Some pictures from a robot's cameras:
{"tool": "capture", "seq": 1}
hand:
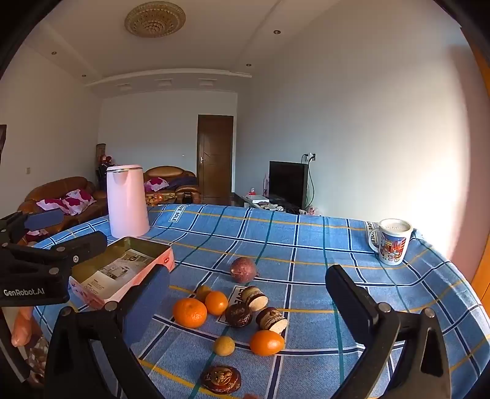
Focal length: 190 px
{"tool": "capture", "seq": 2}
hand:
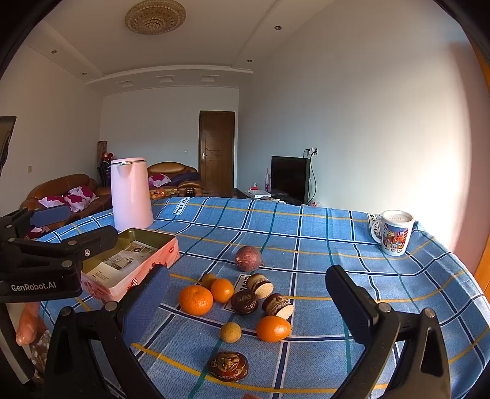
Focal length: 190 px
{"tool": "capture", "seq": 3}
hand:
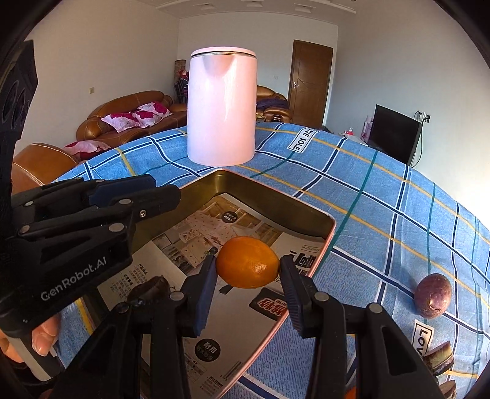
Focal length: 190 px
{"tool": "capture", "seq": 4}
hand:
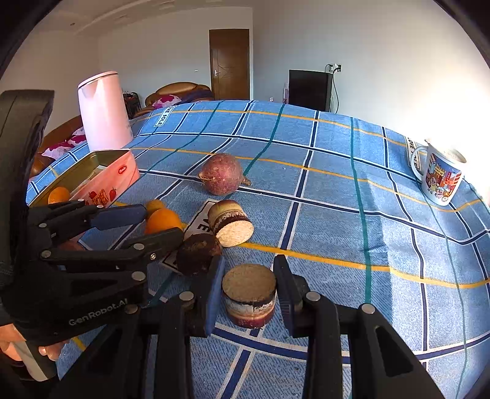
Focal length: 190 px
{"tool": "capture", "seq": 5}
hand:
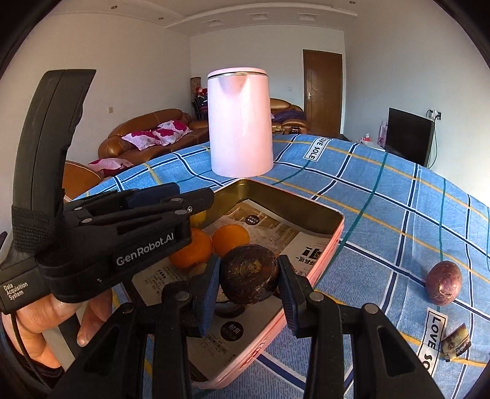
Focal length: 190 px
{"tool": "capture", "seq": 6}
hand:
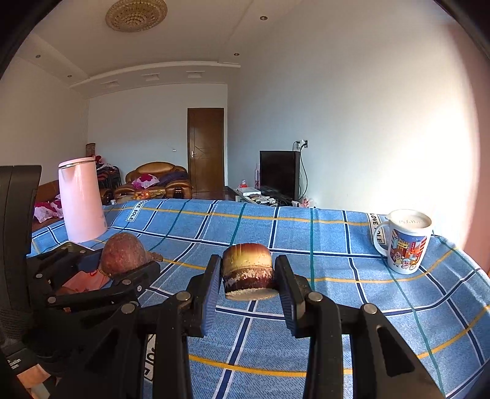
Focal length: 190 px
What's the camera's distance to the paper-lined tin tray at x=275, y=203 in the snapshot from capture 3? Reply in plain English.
About 20.0cm from the camera.
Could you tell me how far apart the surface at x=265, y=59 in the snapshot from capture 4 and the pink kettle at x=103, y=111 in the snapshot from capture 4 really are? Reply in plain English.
Straight line: 346.2cm.
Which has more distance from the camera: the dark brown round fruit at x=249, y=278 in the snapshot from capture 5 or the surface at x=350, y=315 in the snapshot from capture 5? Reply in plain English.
The farther one is the dark brown round fruit at x=249, y=278 in the snapshot from capture 5.
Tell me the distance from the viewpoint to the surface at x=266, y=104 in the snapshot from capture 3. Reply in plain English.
Depth: 298.9cm.
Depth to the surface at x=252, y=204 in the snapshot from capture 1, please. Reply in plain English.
Its depth is about 238.3cm.
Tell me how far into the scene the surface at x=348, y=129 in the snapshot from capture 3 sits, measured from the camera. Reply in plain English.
Close to 259.6cm.
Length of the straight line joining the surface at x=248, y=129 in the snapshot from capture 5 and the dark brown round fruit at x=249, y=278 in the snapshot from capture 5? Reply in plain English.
I'd say 29.0cm.
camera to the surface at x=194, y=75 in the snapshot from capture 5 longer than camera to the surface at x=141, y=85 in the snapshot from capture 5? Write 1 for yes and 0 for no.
1
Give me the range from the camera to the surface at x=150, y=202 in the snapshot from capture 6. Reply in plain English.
Estimated at 49.3cm.
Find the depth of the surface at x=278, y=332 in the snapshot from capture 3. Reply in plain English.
Estimated at 12.4cm.
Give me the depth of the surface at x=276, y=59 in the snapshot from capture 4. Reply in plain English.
About 218.6cm from the camera.
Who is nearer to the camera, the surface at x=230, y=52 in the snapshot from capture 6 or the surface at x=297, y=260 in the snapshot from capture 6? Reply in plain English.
Closer: the surface at x=297, y=260 in the snapshot from capture 6
